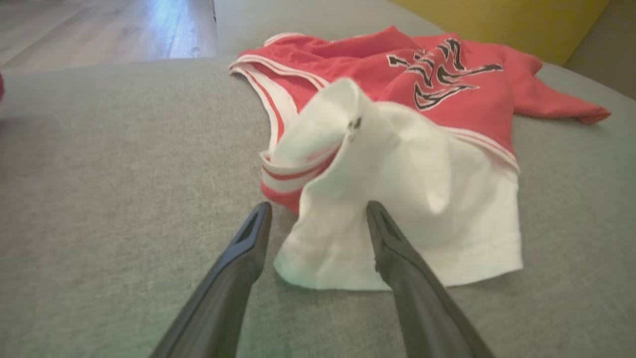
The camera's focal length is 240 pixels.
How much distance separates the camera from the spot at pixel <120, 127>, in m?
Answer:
0.15 m
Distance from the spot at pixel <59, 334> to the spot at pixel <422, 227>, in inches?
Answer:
5 in
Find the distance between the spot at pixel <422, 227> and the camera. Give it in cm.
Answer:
10 cm
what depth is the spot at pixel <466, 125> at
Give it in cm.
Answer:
15 cm
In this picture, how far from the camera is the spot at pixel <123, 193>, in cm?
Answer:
12 cm
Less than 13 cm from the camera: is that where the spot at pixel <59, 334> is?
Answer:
yes
